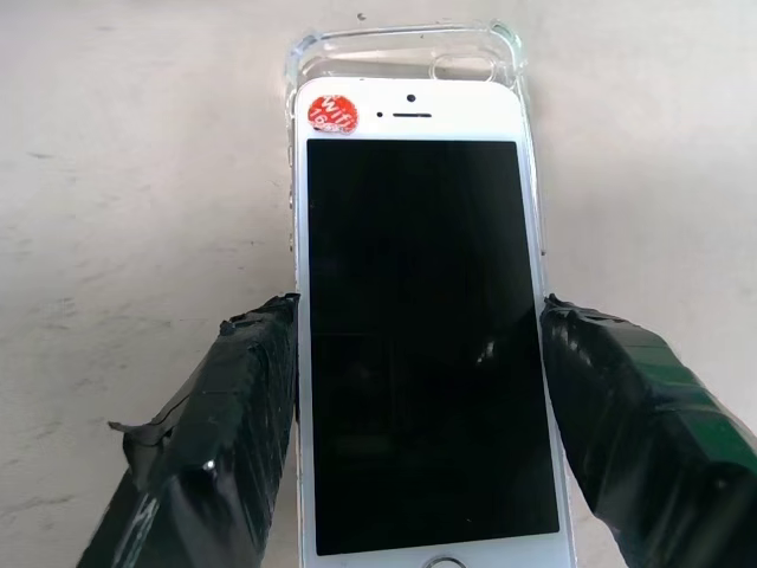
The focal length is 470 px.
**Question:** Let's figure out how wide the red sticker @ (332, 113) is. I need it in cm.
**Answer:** 1.1 cm.

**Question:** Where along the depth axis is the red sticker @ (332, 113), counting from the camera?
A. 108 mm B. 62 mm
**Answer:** A. 108 mm

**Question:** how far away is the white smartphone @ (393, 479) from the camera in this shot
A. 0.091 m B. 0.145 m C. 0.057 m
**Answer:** A. 0.091 m

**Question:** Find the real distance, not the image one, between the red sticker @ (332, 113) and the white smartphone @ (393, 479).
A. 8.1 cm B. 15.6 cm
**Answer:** A. 8.1 cm

